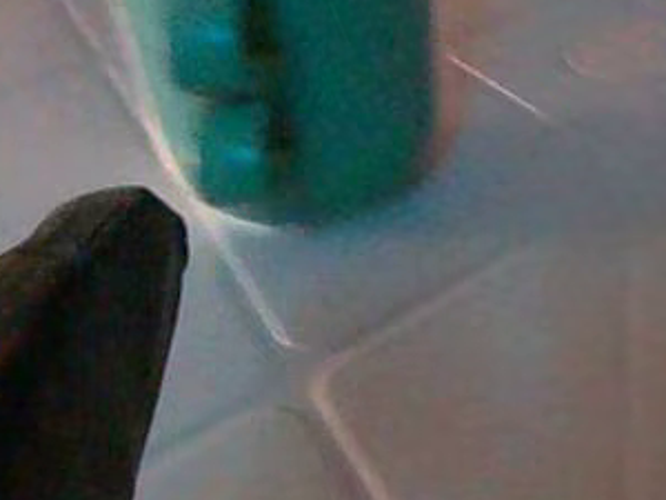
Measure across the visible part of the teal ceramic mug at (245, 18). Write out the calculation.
Actual span ≈ 7.3 cm
Opposite edges: (130, 24), (429, 9)
Apparent span = sqrt((429 - 130)^2 + (24 - 9)^2) = 299 px
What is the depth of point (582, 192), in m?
0.23
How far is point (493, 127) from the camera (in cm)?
26.7
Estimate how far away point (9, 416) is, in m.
0.07
